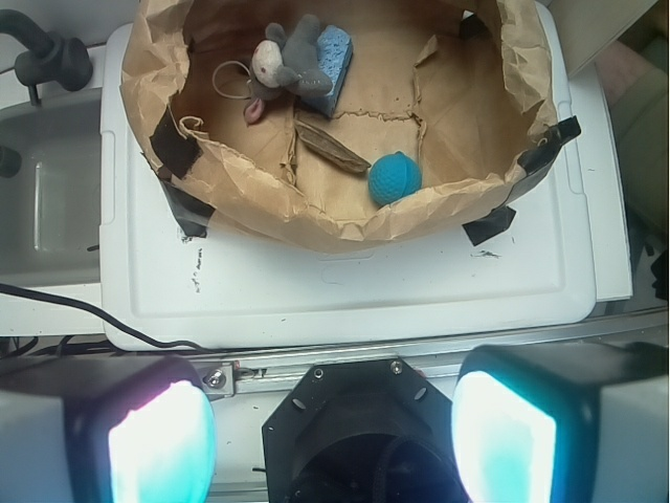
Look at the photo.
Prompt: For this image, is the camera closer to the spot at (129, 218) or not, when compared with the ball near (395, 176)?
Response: no

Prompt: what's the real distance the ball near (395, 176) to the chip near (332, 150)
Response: 61 millimeters

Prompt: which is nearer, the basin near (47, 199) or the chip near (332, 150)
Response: the chip

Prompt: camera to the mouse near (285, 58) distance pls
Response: 245 millimeters

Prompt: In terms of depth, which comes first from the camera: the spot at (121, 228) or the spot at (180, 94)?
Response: the spot at (180, 94)

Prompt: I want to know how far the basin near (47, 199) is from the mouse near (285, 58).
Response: 293 millimeters

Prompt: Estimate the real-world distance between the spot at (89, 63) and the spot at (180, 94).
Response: 222 millimeters

